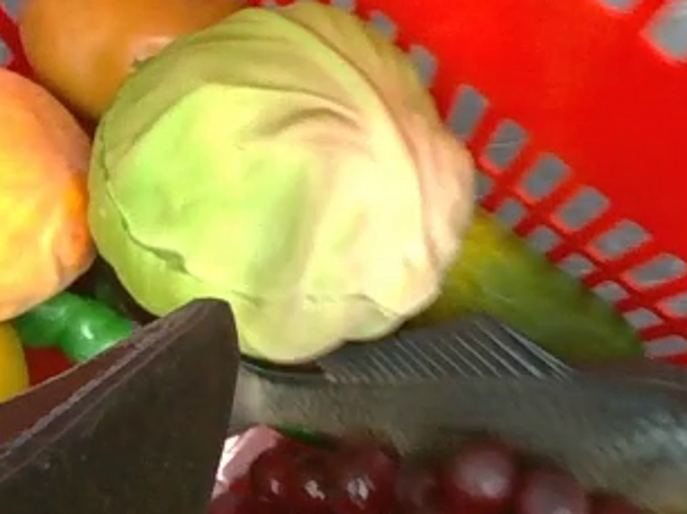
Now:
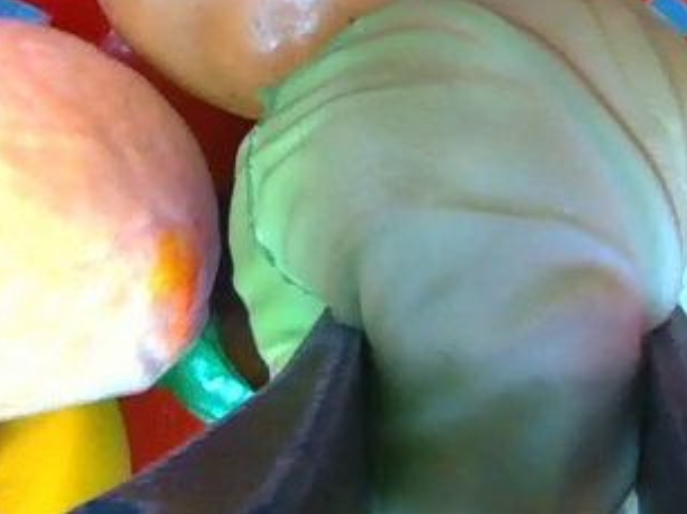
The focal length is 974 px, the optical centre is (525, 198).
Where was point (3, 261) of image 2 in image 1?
out of view
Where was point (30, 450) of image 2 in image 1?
out of view
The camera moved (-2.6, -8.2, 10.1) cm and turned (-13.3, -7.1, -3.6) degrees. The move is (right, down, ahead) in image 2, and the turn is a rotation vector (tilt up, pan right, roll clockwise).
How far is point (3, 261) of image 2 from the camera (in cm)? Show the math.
In image 1: out of view, so can't triangulate
Depth ≈ 16.2 cm
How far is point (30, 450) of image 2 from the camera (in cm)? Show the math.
In image 1: out of view, so can't triangulate
Depth ≈ 19.6 cm
